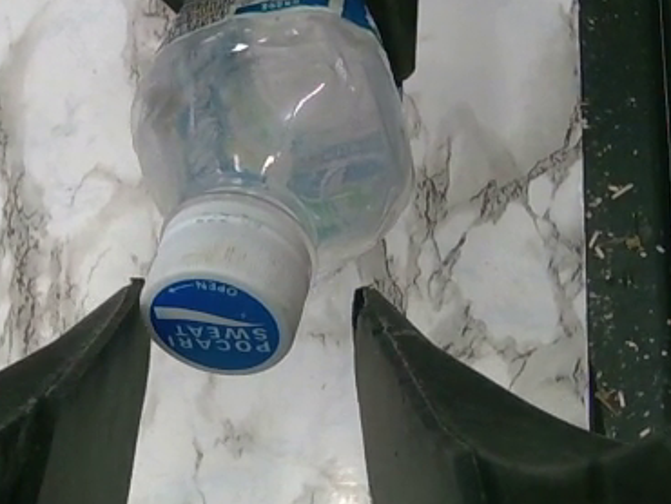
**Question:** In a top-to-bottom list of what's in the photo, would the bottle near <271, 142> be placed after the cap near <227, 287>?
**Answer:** no

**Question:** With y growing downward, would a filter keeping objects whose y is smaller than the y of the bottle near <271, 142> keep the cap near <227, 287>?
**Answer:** no

